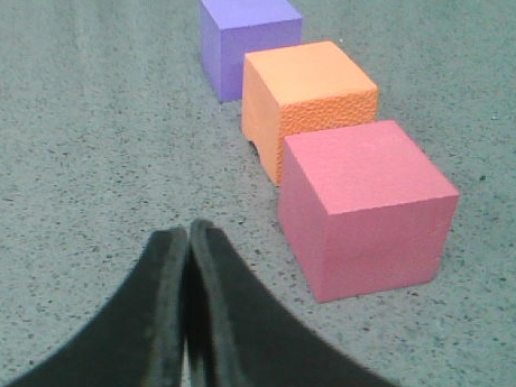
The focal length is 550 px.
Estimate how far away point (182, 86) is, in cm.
43.3
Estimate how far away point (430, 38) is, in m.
0.478
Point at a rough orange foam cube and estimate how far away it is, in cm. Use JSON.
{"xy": [301, 89], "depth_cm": 31.1}
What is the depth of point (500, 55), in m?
0.449
